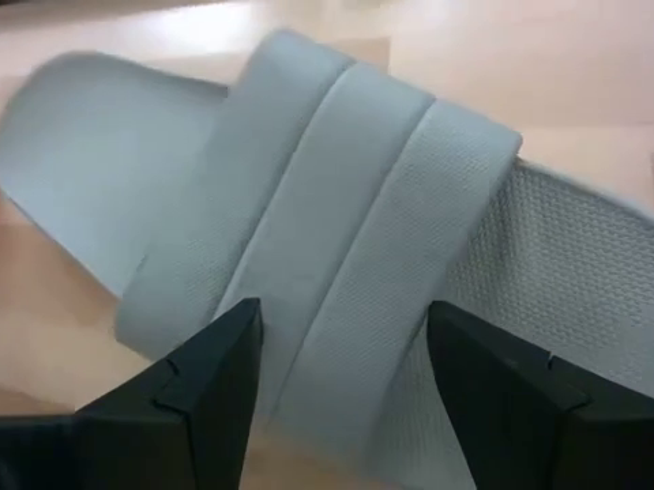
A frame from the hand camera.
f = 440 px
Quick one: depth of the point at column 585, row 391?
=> 2.6 in
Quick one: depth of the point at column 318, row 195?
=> 4.3 in
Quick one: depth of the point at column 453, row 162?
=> 4.1 in
